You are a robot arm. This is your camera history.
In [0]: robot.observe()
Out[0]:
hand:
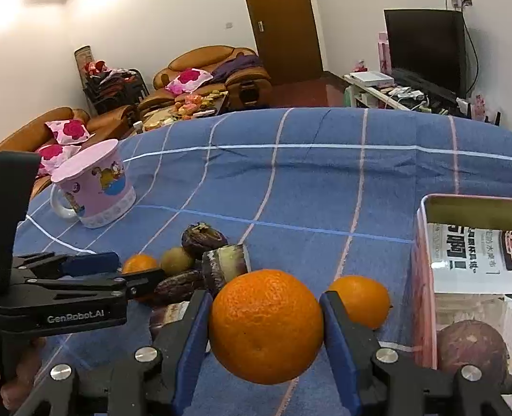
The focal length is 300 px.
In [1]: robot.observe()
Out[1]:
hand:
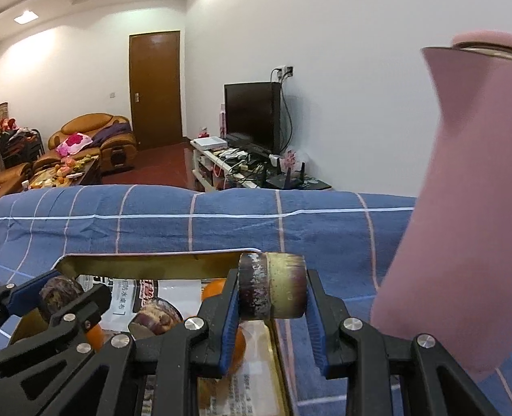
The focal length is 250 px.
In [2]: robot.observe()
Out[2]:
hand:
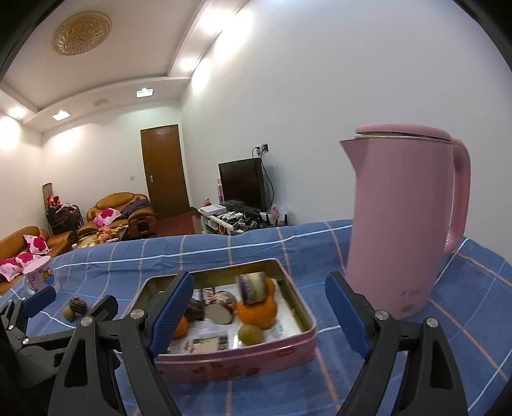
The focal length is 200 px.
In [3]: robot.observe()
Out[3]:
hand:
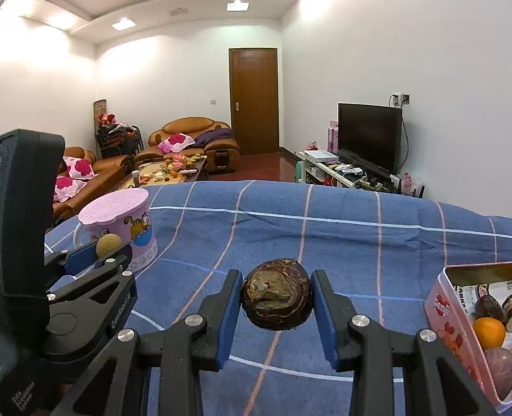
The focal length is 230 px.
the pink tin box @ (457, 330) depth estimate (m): 0.108
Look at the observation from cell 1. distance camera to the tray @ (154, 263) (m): 0.205
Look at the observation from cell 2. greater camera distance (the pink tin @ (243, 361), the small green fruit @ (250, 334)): small green fruit
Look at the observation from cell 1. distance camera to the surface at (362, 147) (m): 1.072
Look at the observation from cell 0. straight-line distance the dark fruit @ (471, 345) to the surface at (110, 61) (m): 4.787
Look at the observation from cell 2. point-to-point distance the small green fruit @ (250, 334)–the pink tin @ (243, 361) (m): 0.043
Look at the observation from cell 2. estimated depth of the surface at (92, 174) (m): 2.978
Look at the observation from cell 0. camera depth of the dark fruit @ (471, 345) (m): 0.088
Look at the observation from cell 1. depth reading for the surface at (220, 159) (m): 1.756
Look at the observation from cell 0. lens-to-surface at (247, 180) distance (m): 0.316
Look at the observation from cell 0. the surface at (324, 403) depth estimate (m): 0.130
